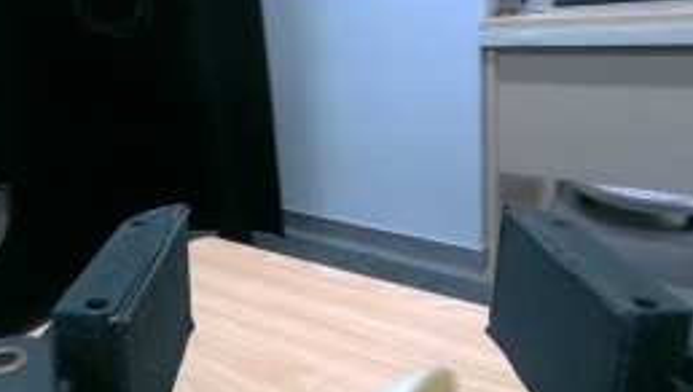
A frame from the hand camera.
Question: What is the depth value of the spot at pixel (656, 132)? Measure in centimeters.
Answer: 142.3cm

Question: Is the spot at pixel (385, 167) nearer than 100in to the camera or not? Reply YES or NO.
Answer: YES

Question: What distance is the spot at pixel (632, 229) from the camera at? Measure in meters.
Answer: 1.950m

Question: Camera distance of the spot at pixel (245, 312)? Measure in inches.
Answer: 24.5in

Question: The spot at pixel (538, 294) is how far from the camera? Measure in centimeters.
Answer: 9.2cm

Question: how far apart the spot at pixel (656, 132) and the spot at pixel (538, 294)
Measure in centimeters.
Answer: 150.6cm

